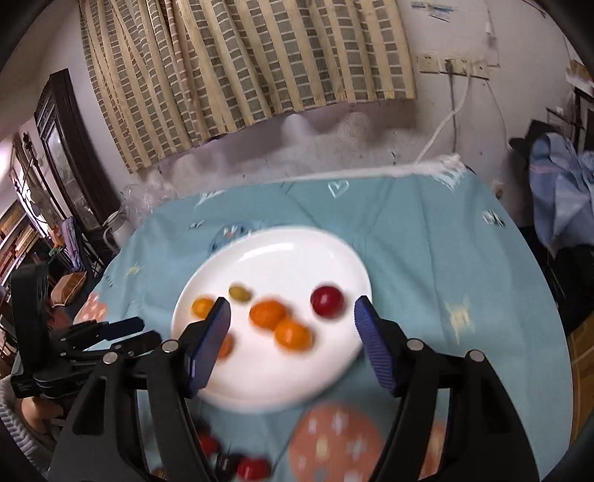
**From where the camera stands, is pixel (463, 344) or pixel (228, 385) closer?**
pixel (463, 344)

**At what distance from the camera does pixel (401, 119) appear? A rough figure will do.**
737 millimetres

**Could you work out the distance between pixel (463, 344) and pixel (381, 71)? A rough figure will do.**
778 millimetres

**Measure the straight-line distance from pixel (228, 385) to pixel (377, 81). A rough figure will do.**
854 millimetres

**distance from camera to pixel (377, 81)? A rough figure will do.**
579 millimetres

